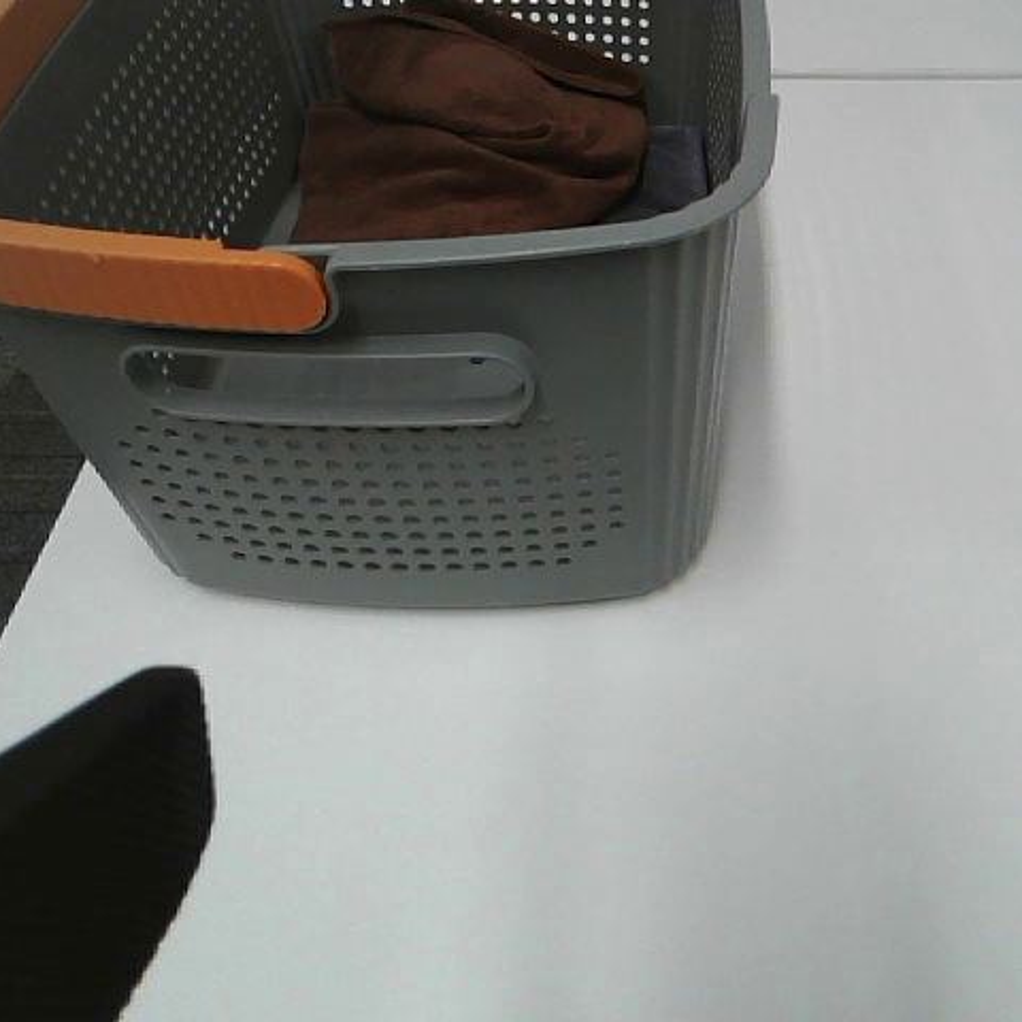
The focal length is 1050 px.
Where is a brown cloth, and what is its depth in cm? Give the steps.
Location: (480, 128)
Endpoints: (307, 121), (646, 121)
Size in the image = 646 - 307 = 339 px
Actual size ≈ 21.3 cm
Distance = focal length * actual size / size in the image = 1050 * 21.3 / 339 = 66.0 cm
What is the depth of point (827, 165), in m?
0.669
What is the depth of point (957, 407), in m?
0.532
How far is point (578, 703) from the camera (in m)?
0.433
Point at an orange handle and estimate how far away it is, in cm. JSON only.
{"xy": [128, 273], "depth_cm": 30.8}
